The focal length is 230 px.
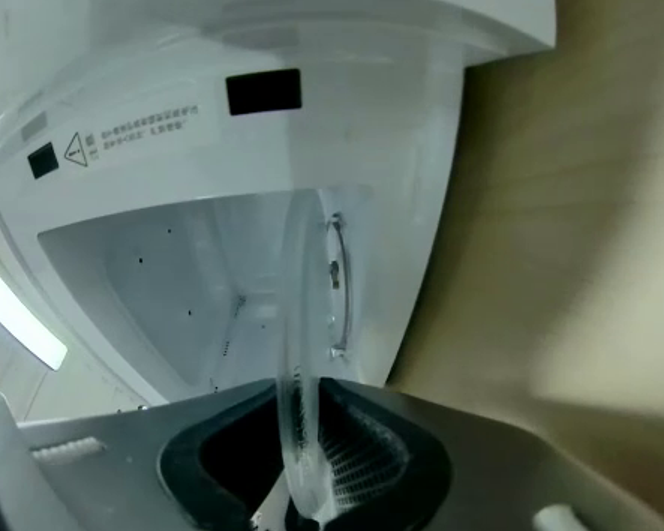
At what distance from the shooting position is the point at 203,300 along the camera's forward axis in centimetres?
32.6

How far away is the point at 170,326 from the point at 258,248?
23.5cm

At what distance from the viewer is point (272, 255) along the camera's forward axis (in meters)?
0.443

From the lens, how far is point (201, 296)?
32.2 cm

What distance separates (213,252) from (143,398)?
0.257 m

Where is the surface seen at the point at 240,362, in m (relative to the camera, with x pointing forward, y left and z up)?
(0.341, 0.151, -0.162)

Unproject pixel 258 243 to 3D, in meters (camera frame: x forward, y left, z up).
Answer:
(0.422, 0.142, 0.043)

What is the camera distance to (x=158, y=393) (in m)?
0.175

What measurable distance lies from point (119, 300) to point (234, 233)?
0.877 feet

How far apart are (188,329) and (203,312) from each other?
0.190 feet

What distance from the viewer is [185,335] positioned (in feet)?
0.822

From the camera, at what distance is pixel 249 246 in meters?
0.420

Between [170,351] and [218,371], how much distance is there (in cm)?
12.2

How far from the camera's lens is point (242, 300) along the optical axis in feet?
1.461

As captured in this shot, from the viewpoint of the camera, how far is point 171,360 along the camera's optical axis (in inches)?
8.26

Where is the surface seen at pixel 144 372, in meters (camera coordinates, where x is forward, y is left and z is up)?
(0.162, 0.177, -0.102)

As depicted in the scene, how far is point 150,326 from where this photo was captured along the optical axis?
0.184m
